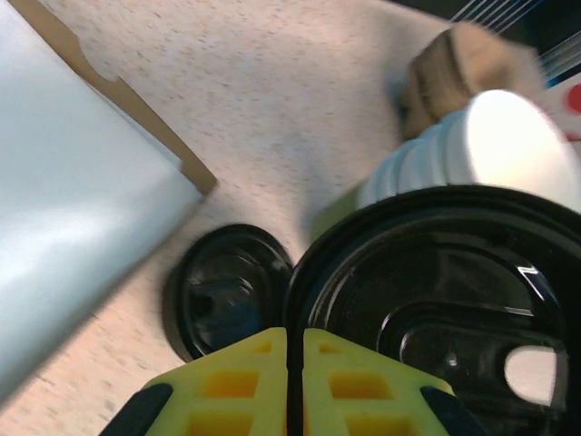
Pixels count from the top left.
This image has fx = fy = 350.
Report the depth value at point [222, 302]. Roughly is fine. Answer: 21 cm
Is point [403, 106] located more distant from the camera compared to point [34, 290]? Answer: Yes
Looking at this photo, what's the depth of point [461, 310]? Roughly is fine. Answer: 10 cm
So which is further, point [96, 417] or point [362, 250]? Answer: Point [96, 417]
